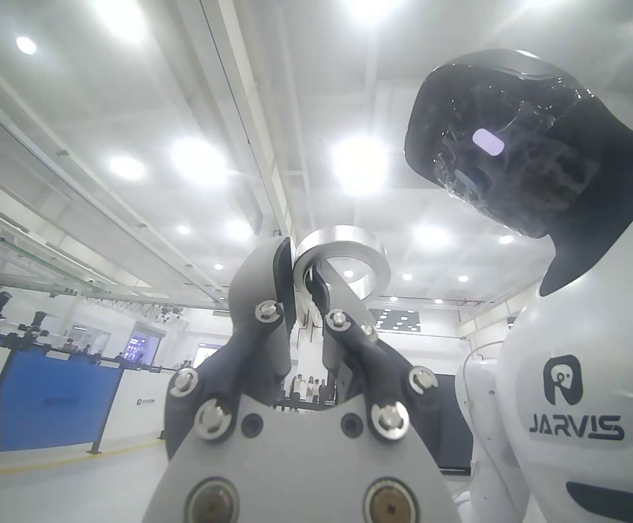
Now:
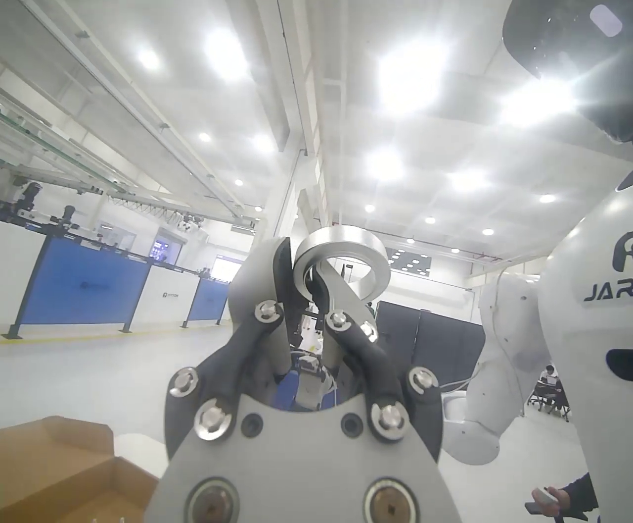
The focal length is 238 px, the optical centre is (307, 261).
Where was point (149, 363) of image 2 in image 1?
[122, 490]
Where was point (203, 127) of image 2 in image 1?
[180, 220]
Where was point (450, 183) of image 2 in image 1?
[417, 240]
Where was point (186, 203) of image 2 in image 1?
[165, 293]
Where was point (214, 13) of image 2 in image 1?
[185, 129]
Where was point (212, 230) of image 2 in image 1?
[193, 318]
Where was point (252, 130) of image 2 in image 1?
[228, 218]
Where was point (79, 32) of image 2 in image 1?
[60, 151]
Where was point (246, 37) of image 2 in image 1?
[214, 146]
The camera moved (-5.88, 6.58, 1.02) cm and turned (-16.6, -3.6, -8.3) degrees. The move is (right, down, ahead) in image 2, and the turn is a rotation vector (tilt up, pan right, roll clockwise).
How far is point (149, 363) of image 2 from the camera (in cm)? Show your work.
Match in image 1: (122, 490)
Lens distortion: too large to triangulate
Estimated depth ≈ 264.0 cm
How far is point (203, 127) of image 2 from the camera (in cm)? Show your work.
Match in image 1: (180, 220)
Lens distortion: small
With the camera's turn undone = (180, 220) rotated by (16.6, 3.6, 8.3) degrees = (199, 127)
Disparity in x = 199 − 203 = -4 px, too small to triangulate
Estimated depth ≈ 441.5 cm
